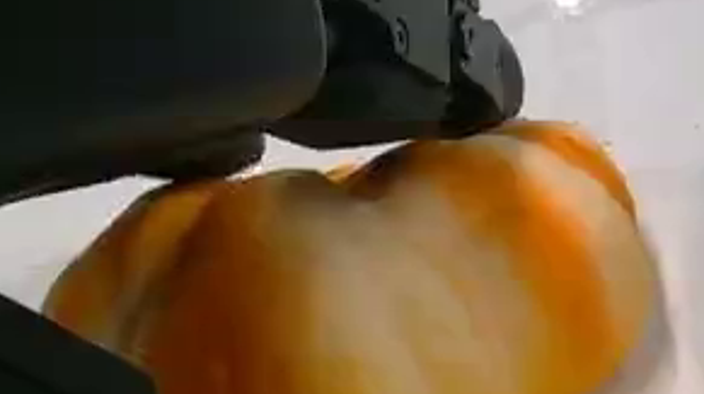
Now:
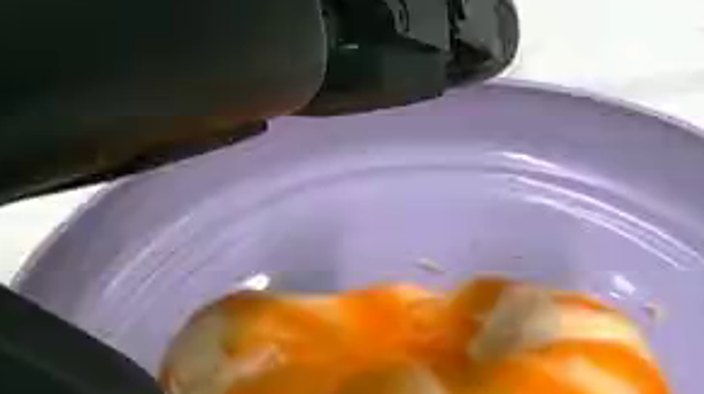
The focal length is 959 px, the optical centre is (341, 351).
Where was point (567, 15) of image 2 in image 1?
out of view
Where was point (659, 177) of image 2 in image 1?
out of view
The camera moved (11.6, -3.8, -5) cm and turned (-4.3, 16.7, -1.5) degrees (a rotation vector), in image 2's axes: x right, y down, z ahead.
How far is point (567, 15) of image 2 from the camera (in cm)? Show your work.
Match in image 1: out of view, so can't triangulate
Estimated depth ~ 32.6 cm
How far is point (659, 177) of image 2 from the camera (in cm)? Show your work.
Match in image 1: out of view, so can't triangulate
Estimated depth ~ 23.8 cm
